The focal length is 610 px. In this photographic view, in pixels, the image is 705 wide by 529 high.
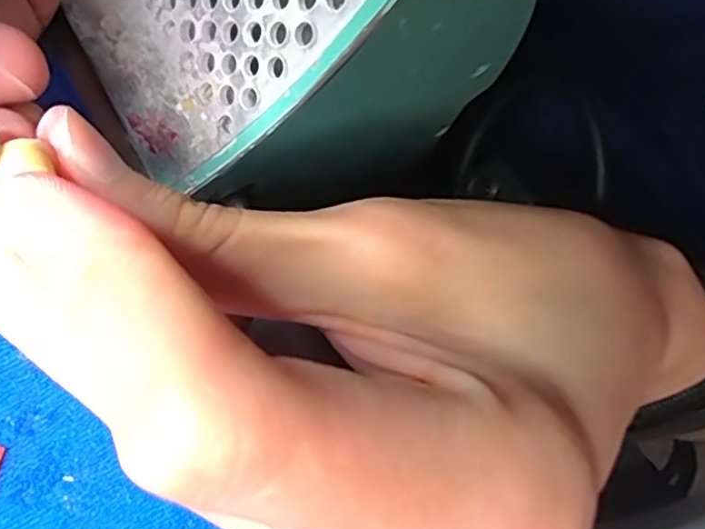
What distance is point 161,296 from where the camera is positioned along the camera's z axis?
0.220 feet

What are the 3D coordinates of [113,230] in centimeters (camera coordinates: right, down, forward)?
(-3.0, -0.4, 7.4)

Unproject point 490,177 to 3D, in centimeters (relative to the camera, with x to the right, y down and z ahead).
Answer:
(4.6, -2.9, 22.8)

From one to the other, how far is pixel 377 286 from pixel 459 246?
0.64 inches

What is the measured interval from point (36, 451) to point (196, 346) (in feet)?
0.318

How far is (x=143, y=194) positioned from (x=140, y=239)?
2.6 centimetres

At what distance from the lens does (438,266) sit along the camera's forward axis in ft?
0.360

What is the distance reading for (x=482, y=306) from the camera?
4.31 inches

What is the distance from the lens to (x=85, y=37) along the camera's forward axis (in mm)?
155

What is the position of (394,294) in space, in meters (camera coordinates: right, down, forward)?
(0.007, 0.005, 0.107)

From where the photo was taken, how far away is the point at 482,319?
108 millimetres

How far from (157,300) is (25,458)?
0.093 metres

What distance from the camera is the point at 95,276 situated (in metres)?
0.070

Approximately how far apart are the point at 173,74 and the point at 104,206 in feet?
0.299

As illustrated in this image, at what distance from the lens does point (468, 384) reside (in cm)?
8.5

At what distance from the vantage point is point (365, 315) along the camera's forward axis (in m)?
0.107

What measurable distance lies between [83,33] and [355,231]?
0.102m

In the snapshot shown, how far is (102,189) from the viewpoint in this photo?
0.092 metres
